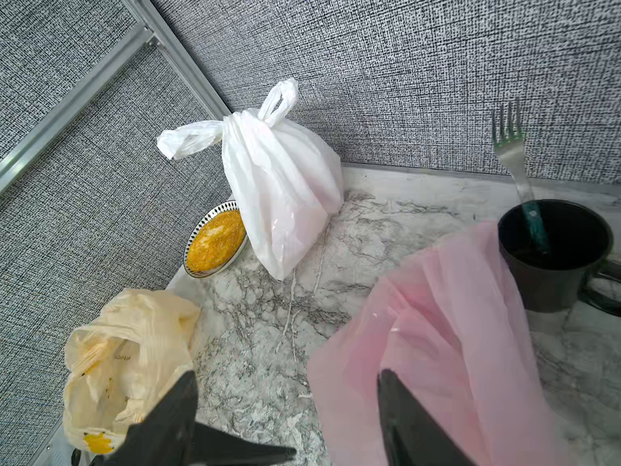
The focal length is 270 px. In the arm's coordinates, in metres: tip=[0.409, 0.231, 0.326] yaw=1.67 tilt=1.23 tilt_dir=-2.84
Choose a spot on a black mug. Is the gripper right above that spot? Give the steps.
Black mug: pixel (550, 288)
Spot straight below the gripper: (425, 458)
Error right in the picture ≈ 0.165 m
Error up in the picture ≈ 0.119 m
Picture right, in the arm's axes = (cos(yaw), sin(yaw)) = (cos(1.67), sin(1.67)) = (-0.099, 0.995)
Picture up, in the arm's axes = (-sin(yaw), cos(yaw)) = (-0.995, -0.099)
Move = error right × picture right + error up × picture up = 0.165 × (-0.099, 0.995) + 0.119 × (-0.995, -0.099) = (-0.135, 0.152) m
Target = tip + move = (0.409, 0.231) + (-0.135, 0.152) = (0.274, 0.383) m
Length of the move = √((-0.135)² + 0.152²) = 0.203 m
Lined up (within 0.02 m)? 0.203 ≥ 0.02, so no
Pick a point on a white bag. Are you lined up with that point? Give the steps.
White bag: pixel (278, 180)
Spot straight below the gripper: (425, 458)
Error right in the picture ≈ -0.103 m
Error up in the picture ≈ 0.332 m
Picture right, in the arm's axes = (cos(yaw), sin(yaw)) = (cos(1.67), sin(1.67)) = (-0.099, 0.995)
Picture up, in the arm's axes = (-sin(yaw), cos(yaw)) = (-0.995, -0.099)
Move = error right × picture right + error up × picture up = -0.103 × (-0.099, 0.995) + 0.332 × (-0.995, -0.099) = (-0.320, -0.135) m
Target = tip + move = (0.409, 0.231) + (-0.320, -0.135) = (0.089, 0.096) m
Length of the move = √((-0.320)² + (-0.135)²) = 0.347 m
Lined up (within 0.02 m)? 0.347 ≥ 0.02, so no
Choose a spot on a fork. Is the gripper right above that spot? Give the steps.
Fork: pixel (511, 147)
Spot straight below the gripper: (425, 458)
Error right in the picture ≈ 0.174 m
Error up in the picture ≈ 0.222 m
Picture right, in the arm's axes = (cos(yaw), sin(yaw)) = (cos(1.67), sin(1.67)) = (-0.099, 0.995)
Picture up, in the arm's axes = (-sin(yaw), cos(yaw)) = (-0.995, -0.099)
Move = error right × picture right + error up × picture up = 0.174 × (-0.099, 0.995) + 0.222 × (-0.995, -0.099) = (-0.238, 0.151) m
Target = tip + move = (0.409, 0.231) + (-0.238, 0.151) = (0.171, 0.382) m
Length of the move = √((-0.238)² + 0.151²) = 0.282 m
Lined up (within 0.02 m)? 0.282 ≥ 0.02, so no
